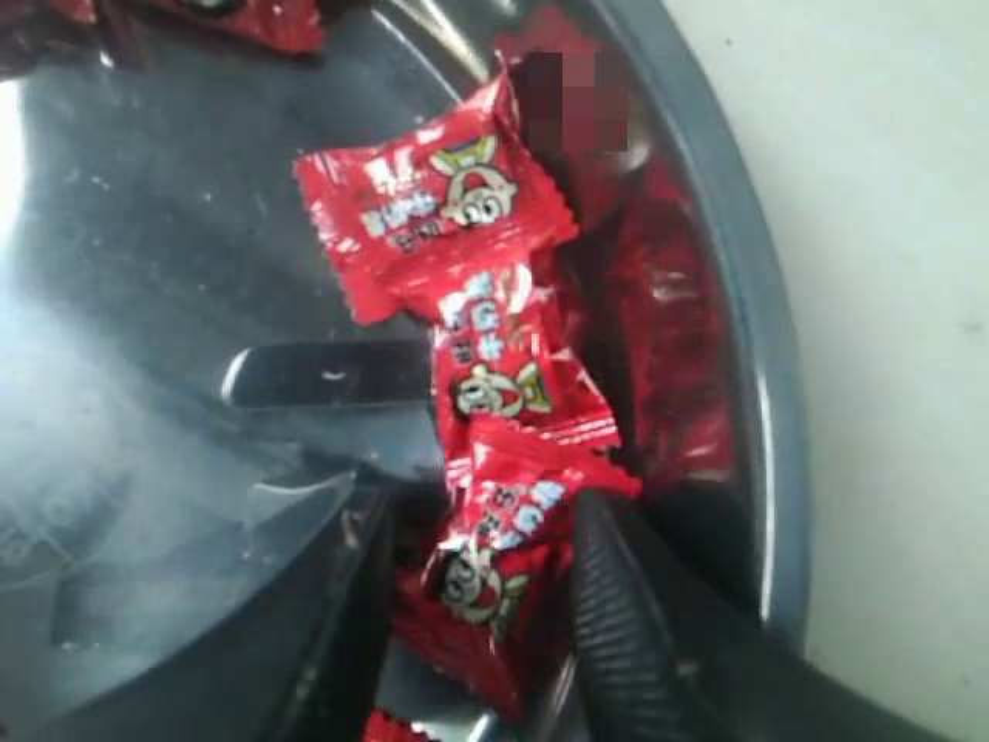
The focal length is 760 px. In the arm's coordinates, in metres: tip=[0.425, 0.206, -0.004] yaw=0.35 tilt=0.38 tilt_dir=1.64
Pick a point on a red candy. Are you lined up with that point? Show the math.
Red candy: pixel (482, 611)
Where the gripper would land: (489, 539)
Offset right in the picture ~ -0.002 m
Offset up in the picture ~ -0.008 m
Picture right, in the arm's axes = (cos(yaw), sin(yaw)) = (cos(0.35), sin(0.35)) = (0.939, 0.343)
Picture up, in the arm's axes = (-sin(yaw), cos(yaw)) = (-0.343, 0.939)
Move = offset right * picture right + offset up * picture up = -0.002 * (0.939, 0.343) + (-0.008) * (-0.343, 0.939) = (0.001, -0.008) m
New position = tip + move = (0.425, 0.206) + (0.001, -0.008) = (0.426, 0.198) m
Distance to move = sqrt(0.001**2 + (-0.008)**2) = 0.008 m
Lined up (within 0.02 m)? 0.008 < 0.02, so yes
